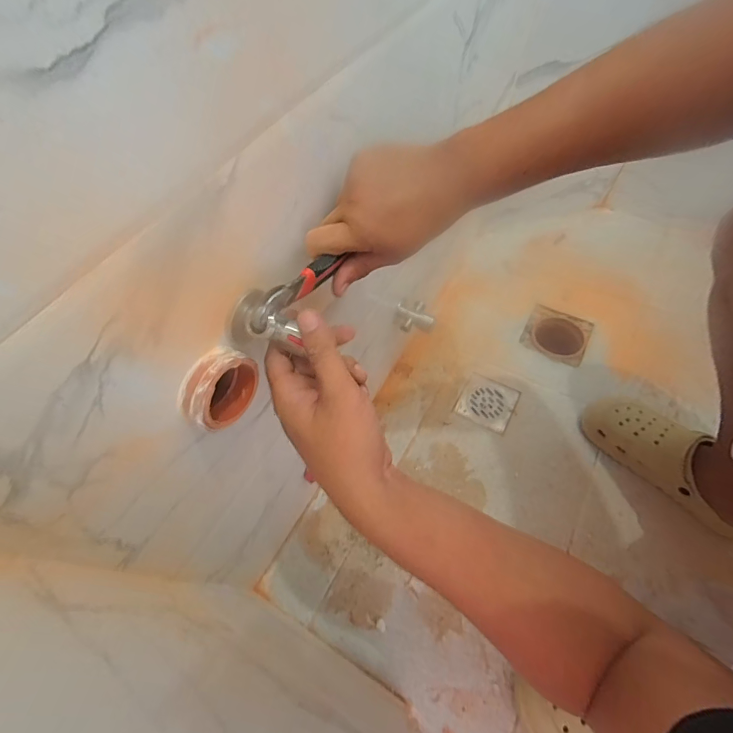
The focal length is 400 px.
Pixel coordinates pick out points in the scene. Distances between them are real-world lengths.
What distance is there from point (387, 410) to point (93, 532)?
0.562m

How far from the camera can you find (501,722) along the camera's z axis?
53.1 centimetres

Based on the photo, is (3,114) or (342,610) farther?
(342,610)

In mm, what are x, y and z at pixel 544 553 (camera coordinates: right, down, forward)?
(137, 144, 306)

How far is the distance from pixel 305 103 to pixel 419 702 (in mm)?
710

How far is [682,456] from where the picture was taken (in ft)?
2.037

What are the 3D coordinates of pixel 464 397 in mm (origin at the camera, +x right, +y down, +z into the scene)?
(196, 61, 795)

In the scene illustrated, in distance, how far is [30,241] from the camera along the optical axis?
0.168m

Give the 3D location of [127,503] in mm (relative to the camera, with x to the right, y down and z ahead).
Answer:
(-174, 100, 289)

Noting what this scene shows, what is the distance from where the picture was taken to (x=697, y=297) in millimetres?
873

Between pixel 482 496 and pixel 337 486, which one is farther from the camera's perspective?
pixel 482 496

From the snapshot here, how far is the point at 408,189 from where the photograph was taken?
0.301 m

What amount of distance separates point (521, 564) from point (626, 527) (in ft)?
1.550

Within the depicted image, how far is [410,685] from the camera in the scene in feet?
1.829

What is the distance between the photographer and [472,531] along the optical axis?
0.947 ft

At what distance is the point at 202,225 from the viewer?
24.6 centimetres

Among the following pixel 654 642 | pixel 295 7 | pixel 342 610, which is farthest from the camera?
pixel 342 610

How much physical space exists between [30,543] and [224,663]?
0.497 feet

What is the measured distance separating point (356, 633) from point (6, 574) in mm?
507

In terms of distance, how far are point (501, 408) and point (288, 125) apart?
64.2cm

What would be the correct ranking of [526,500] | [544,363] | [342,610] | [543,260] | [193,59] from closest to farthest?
[193,59] → [342,610] → [526,500] → [544,363] → [543,260]

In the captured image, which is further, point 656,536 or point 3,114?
point 656,536

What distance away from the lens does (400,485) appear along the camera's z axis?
281 millimetres
